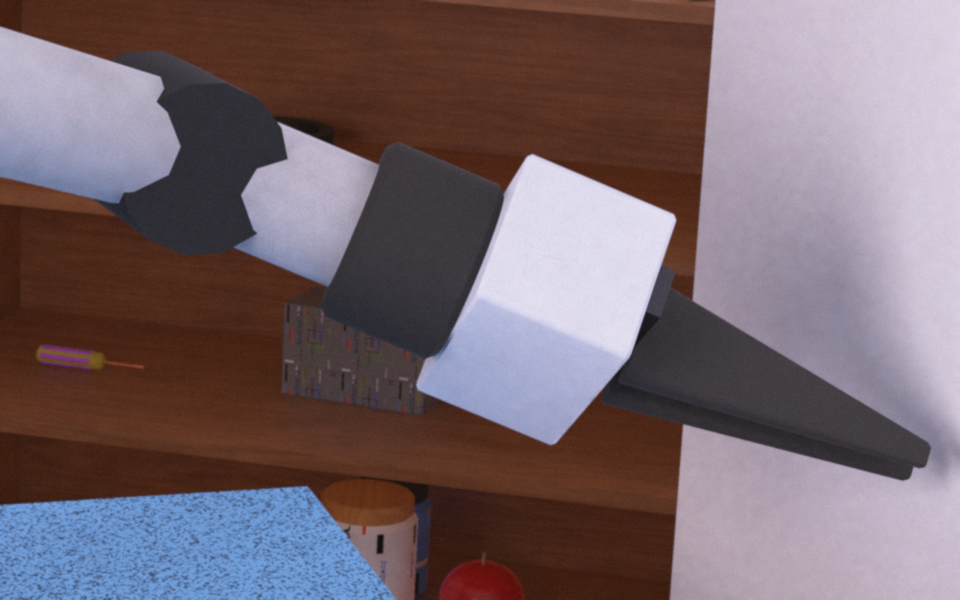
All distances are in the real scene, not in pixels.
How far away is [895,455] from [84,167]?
0.31 m

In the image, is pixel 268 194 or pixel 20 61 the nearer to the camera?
pixel 20 61

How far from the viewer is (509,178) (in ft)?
6.86

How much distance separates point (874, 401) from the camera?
3.300ft

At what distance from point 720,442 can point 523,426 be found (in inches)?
9.08

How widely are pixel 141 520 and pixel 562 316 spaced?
28.6cm

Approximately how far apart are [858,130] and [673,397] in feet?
0.56

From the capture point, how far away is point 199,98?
0.86 meters

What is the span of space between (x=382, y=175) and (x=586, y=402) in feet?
0.36

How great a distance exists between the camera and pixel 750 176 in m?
1.11

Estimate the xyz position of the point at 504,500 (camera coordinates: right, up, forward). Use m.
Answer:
(0.022, -0.181, 2.260)

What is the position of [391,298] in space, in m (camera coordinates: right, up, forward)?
(-0.031, 0.001, 0.881)

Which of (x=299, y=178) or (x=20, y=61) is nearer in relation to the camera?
(x=20, y=61)

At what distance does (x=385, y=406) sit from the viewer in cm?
207.2

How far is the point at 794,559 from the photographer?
108.1cm

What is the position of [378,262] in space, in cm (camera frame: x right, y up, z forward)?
(-3.5, 1.3, 87.6)

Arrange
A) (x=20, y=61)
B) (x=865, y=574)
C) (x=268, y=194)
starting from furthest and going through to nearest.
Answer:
(x=865, y=574)
(x=268, y=194)
(x=20, y=61)

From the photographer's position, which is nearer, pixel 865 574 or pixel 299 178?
pixel 299 178

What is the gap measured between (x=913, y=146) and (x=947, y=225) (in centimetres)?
3.9

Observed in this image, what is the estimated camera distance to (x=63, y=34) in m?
2.24

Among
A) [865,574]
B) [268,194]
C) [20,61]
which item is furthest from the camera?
[865,574]

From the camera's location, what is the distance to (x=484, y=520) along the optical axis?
7.443 ft

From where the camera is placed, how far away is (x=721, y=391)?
0.90m
